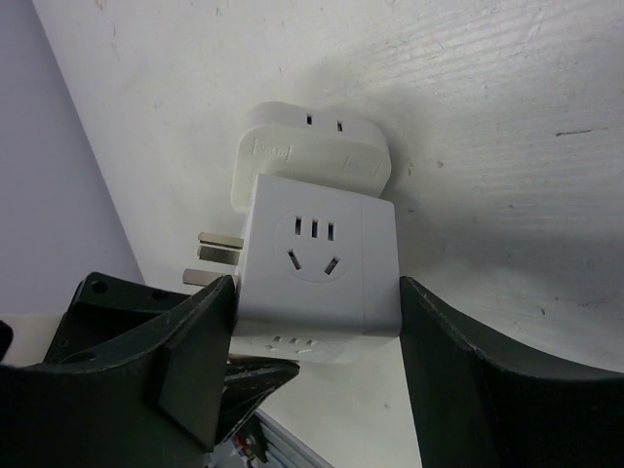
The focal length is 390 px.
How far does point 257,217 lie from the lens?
0.452ft

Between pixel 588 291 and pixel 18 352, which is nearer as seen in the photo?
pixel 588 291

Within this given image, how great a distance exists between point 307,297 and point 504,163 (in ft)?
0.272

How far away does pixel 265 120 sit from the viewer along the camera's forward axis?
14.4cm

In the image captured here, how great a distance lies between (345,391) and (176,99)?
26.7cm

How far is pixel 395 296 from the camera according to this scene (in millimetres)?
138

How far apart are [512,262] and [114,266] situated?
0.718m

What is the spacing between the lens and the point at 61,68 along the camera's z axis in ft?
1.948

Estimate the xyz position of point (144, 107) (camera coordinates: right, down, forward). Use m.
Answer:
(-0.174, -0.132, 0.378)

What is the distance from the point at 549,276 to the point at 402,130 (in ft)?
0.261

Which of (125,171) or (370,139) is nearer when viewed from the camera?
(370,139)

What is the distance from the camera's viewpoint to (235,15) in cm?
21.6

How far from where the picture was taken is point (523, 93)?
0.121m

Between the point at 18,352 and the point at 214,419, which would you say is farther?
the point at 18,352

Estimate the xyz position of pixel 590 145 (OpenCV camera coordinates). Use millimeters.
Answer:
(80, -28, 112)

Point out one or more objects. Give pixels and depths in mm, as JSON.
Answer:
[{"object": "small white plastic cube socket", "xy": [323, 263], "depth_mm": 136}]

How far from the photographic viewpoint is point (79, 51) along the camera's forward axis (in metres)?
0.482

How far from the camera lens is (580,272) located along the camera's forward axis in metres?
0.127
